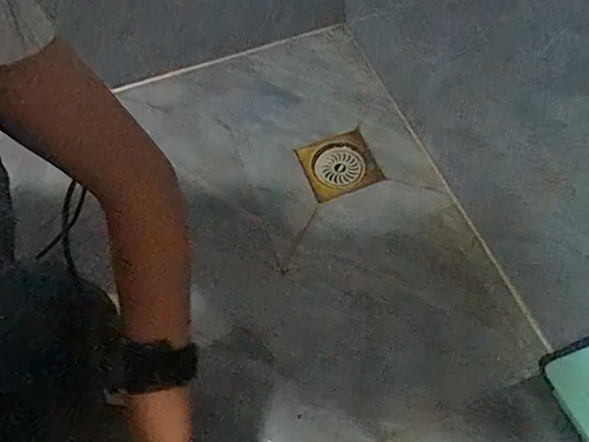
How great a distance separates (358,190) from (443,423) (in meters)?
0.302

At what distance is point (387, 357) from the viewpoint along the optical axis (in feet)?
1.601

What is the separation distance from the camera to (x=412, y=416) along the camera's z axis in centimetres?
45.3

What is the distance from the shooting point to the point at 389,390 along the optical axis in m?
0.468

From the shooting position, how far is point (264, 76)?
2.302 ft

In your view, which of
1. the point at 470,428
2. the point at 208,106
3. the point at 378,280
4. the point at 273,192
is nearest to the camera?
the point at 470,428

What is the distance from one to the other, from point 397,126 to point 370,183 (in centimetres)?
10.1

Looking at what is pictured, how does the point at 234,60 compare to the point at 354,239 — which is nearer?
the point at 354,239

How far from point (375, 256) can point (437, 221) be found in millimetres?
90

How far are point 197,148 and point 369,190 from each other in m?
0.255

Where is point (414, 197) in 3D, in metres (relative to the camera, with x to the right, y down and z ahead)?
(0.159, -0.031, 0.575)

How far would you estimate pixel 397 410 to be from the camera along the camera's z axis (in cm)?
45.7

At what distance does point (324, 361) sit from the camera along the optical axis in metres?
0.493

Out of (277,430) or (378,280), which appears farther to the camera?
(378,280)

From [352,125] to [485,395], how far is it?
1.317 ft

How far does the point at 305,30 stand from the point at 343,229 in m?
0.348

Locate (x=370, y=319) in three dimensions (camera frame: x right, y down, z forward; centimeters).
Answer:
(8.9, 11.5, 51.2)

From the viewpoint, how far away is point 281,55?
710 millimetres

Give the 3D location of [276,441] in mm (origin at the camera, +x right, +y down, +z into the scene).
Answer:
(-18, 224, 452)

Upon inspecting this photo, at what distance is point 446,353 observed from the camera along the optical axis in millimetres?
479

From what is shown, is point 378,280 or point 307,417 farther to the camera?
point 378,280

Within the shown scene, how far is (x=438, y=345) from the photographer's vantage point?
1.591 ft

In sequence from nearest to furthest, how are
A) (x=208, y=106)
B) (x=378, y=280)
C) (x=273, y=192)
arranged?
1. (x=378, y=280)
2. (x=273, y=192)
3. (x=208, y=106)
